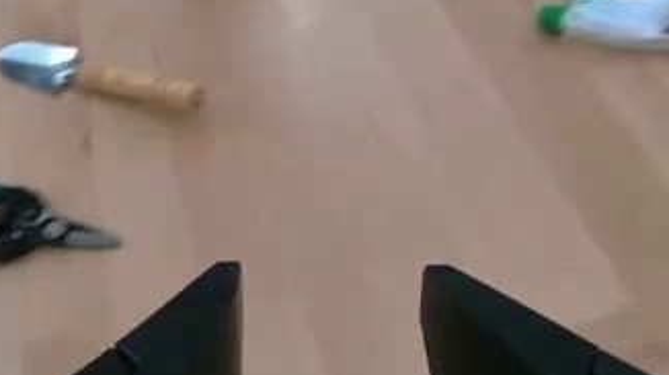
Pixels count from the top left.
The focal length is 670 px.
depth reading for pixel (85, 7) (inches): 18.3
pixel (204, 15) depth estimate (inches): 17.5
camera-to-pixel (444, 332) distance (inches): 3.8
3D distance between pixel (259, 44) and pixel (501, 54) (inches): 5.8
